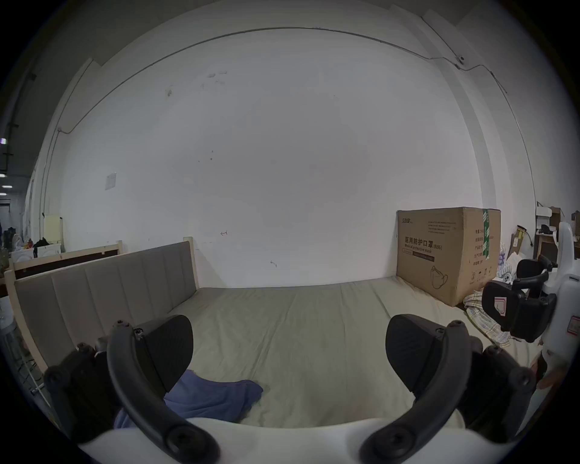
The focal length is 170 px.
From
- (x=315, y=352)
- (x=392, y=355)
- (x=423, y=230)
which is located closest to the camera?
(x=392, y=355)

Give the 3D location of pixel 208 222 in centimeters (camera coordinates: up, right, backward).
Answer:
(7.1, -57.3, -111.6)

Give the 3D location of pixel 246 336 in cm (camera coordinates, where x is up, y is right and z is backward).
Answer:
(-40.8, -17.1, -58.0)

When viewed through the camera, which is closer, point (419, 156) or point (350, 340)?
point (350, 340)

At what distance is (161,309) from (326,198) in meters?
1.18

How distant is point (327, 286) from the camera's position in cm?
108.9

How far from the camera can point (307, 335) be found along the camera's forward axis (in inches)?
23.08

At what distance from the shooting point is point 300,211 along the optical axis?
3.624ft

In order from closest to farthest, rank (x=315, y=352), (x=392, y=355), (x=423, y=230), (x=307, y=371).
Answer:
(x=392, y=355)
(x=307, y=371)
(x=315, y=352)
(x=423, y=230)

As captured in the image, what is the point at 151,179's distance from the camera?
1.09 meters

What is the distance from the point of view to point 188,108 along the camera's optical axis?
104.4 centimetres

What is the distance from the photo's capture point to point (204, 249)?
112.9 cm

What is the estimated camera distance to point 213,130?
1.06 m

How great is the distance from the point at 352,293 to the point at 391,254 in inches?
18.65

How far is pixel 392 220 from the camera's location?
43.52 inches

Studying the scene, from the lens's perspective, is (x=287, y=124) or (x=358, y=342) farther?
(x=287, y=124)

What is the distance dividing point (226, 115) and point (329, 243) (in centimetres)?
121.9

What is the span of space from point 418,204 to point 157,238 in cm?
208.9

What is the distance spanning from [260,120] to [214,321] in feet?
4.22

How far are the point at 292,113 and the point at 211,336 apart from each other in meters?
1.41

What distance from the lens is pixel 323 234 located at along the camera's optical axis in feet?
3.66

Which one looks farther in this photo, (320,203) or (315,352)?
(320,203)

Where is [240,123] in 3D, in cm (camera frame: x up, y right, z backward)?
(80.2, -36.1, -105.8)
